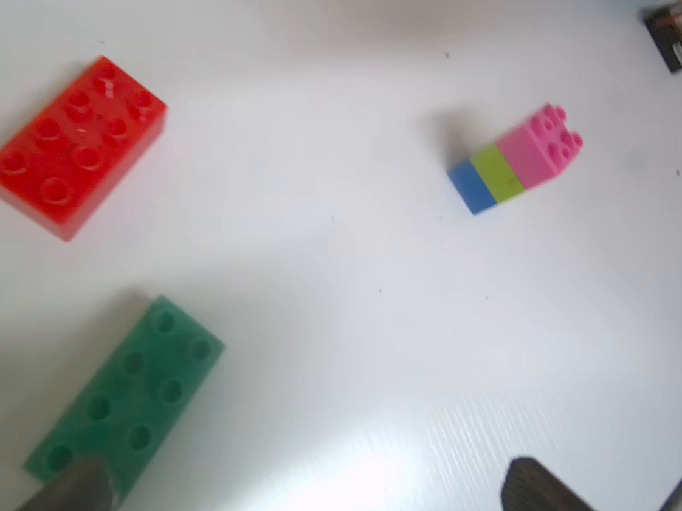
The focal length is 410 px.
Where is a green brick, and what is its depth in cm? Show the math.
Position in the image: (124, 412)
Opposite edges: (91, 379), (164, 437)
Apparent span = √((164 - 91)² + (437 - 379)²) = 93 px
Real span ≈ 3.0 cm
Distance from the camera = focal length · real span / apparent span = 410 · 3.0 / 93 = 13.2 cm
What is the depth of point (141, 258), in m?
0.168
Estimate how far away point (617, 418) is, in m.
0.267
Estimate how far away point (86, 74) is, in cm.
15.9
